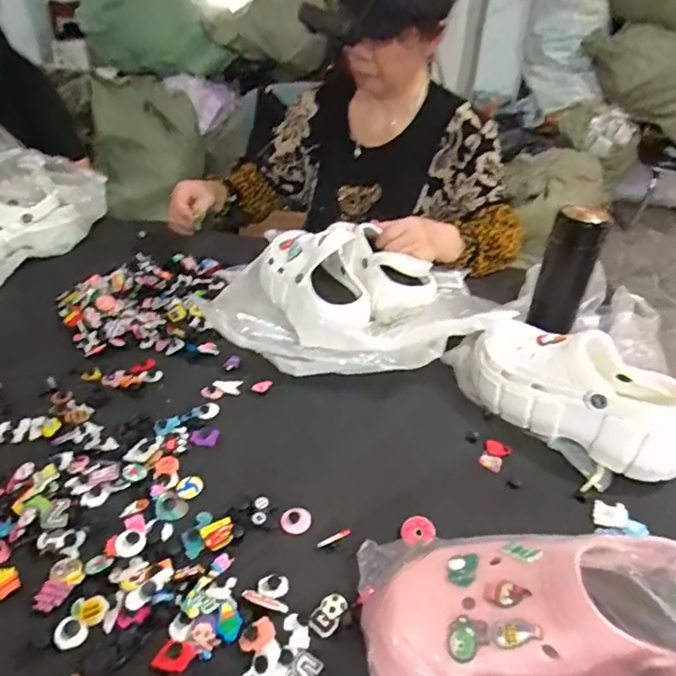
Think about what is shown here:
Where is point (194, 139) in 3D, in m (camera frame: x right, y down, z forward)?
(-0.695, -0.961, 2.512)

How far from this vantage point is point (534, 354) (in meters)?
0.58

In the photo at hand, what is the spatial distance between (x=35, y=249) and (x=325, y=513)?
0.73 metres

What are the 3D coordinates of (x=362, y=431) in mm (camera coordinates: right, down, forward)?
(27, 102, 566)

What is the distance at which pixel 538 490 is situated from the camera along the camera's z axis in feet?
1.74

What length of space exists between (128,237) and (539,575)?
87.9 centimetres

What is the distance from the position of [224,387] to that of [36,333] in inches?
11.85

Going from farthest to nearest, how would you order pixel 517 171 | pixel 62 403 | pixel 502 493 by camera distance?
pixel 517 171, pixel 62 403, pixel 502 493

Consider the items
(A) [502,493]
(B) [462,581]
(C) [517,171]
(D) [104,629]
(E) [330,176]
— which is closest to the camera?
(B) [462,581]

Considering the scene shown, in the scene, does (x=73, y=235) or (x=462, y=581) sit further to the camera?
(x=73, y=235)

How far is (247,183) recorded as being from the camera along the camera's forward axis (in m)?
1.06

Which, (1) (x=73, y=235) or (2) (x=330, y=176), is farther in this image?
(2) (x=330, y=176)

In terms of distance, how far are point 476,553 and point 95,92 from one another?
2.72 meters

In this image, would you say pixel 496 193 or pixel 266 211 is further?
pixel 266 211

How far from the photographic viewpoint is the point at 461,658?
31.9 centimetres

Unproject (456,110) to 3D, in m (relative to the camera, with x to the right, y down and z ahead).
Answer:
(0.221, -0.424, 0.967)

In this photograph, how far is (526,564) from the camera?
1.167 feet

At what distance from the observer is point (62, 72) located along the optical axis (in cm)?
238.4

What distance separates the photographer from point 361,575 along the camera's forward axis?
0.43 metres

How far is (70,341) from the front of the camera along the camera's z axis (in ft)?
2.30

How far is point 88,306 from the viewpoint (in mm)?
748

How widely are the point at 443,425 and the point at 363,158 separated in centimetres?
63.9

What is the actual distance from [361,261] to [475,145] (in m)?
0.39
